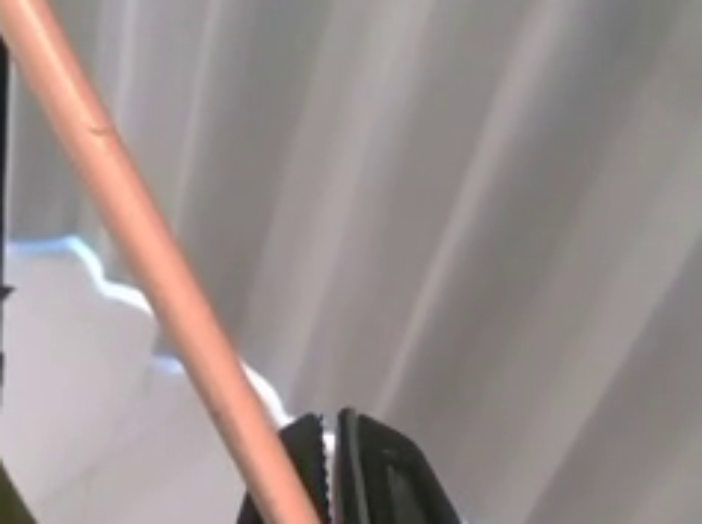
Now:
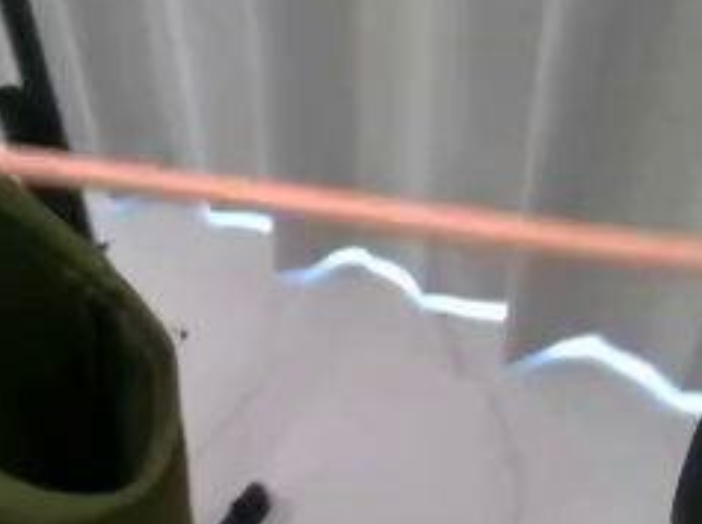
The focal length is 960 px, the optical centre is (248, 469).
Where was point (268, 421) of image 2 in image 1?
[110, 498]
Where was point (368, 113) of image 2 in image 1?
[279, 235]
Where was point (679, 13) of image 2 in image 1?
[574, 233]
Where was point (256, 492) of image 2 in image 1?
out of view
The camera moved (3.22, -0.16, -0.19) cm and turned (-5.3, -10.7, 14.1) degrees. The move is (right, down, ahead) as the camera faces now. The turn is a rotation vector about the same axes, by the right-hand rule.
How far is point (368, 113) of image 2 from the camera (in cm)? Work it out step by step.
Same point in image 1: (279, 235)
Lens distortion: small
Corrected for the turn = (279, 235) rotated by (5.3, 10.7, -14.1) degrees = (391, 111)
Parallax in x = 391 - 368 = 23 px
Pixels from centre = 391 - 248 = 143 px
Depth = (focal length * move right - pixels from centre * move ahead) / parallax = (960 * 3.22 - 143 * (-0.19)) / 23 = (3091.2 - (-27.17)) / 23 = 3118.37 / 23 = 135.6 cm
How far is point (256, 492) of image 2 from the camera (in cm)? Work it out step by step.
Same point in image 1: out of view, so can't triangulate
Depth by eye ≈ 130.0 cm
